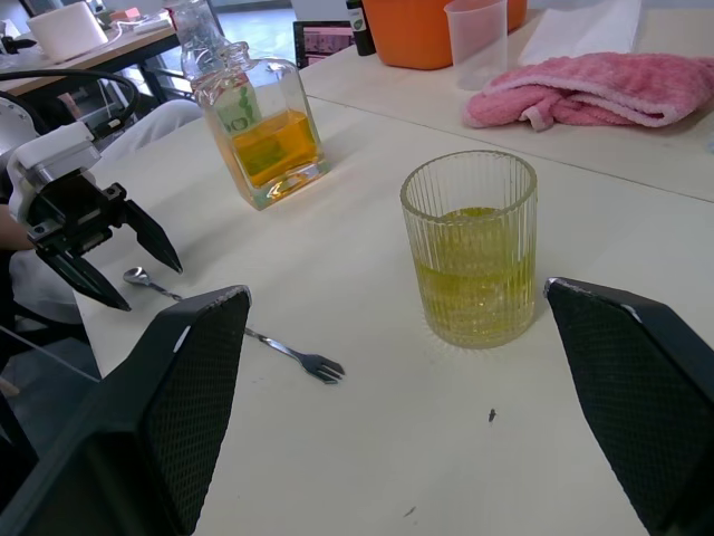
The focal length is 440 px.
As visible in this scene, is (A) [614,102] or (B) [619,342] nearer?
(B) [619,342]

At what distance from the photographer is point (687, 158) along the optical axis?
340 millimetres

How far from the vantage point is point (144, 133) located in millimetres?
1063

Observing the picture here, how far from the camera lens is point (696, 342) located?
0.216 feet

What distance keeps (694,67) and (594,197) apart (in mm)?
157

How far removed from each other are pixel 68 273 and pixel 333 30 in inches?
36.09

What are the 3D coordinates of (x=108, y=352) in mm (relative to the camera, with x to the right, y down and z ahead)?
(-184, 65, 324)

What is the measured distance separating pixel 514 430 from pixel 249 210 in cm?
32.5

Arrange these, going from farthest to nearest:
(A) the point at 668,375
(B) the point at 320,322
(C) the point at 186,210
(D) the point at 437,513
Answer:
(C) the point at 186,210 → (B) the point at 320,322 → (D) the point at 437,513 → (A) the point at 668,375

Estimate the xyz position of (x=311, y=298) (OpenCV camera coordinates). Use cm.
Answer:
(-3.2, 2.5, 32.0)

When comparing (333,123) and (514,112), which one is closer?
(514,112)

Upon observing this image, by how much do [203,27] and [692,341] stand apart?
0.476 metres

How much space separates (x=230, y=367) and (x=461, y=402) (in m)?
0.173

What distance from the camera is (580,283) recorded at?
95mm

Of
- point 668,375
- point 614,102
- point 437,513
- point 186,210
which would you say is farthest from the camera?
point 186,210

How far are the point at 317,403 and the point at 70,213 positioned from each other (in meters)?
0.235

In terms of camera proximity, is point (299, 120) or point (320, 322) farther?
point (299, 120)

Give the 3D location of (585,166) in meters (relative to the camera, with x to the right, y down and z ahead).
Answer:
(0.192, -0.082, 0.364)

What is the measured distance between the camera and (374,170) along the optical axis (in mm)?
447

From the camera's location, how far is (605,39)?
1.793ft

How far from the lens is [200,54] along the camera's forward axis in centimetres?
43.4

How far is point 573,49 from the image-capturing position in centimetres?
54.9

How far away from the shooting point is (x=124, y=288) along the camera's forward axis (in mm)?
384
